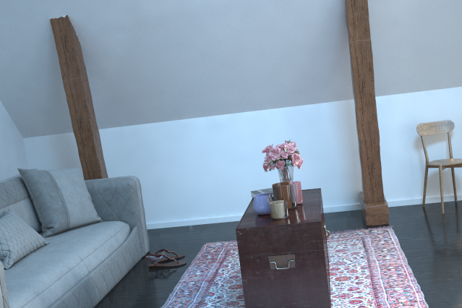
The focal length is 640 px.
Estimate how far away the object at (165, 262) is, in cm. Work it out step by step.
Endpoints: (148, 265), (185, 262)
Real span ≈ 26.4 cm
Span in the image = sqrt((185 - 148)^2 + (265 - 262)^2) = 37 px
Distance from the camera = focal length * real span / span in the image = 640 * 26.4 / 37 = 456.6 cm
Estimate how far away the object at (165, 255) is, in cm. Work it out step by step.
Endpoints: (145, 258), (183, 255)
Real span ≈ 27.9 cm
Span in the image = sqrt((183 - 145)^2 + (258 - 255)^2) = 38 px
Distance from the camera = focal length * real span / span in the image = 640 * 27.9 / 38 = 469.9 cm
